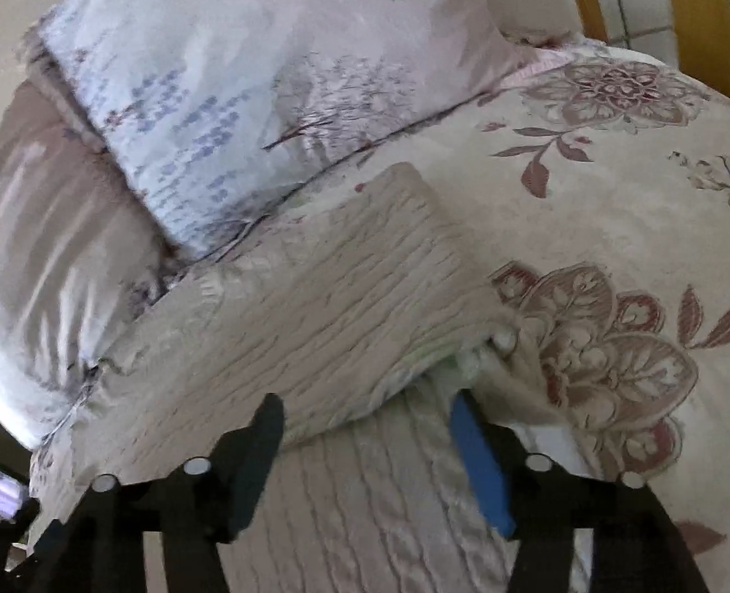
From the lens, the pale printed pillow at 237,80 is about 22.2 centimetres away.
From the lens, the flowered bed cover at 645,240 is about 12.7 centimetres away.
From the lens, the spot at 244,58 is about 21.2 centimetres away.
